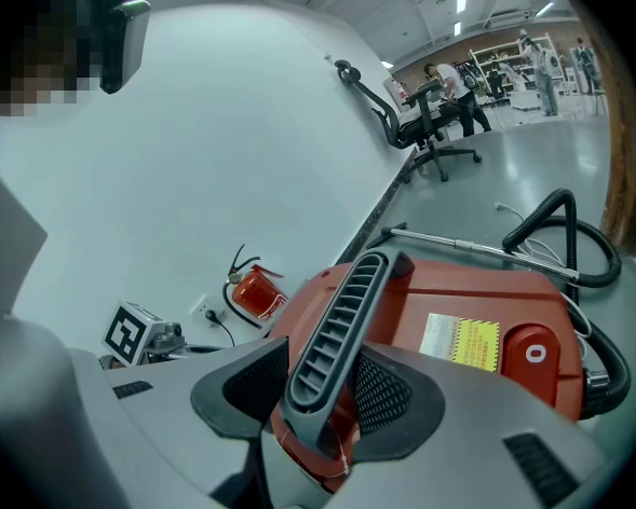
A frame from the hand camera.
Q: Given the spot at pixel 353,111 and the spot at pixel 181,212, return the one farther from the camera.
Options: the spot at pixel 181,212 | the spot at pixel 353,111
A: the spot at pixel 353,111
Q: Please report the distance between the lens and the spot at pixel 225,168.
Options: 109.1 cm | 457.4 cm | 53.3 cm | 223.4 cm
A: 53.3 cm
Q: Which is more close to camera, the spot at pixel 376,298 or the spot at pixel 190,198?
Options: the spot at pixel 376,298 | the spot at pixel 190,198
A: the spot at pixel 376,298
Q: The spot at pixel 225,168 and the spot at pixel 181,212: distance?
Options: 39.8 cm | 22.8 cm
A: 22.8 cm
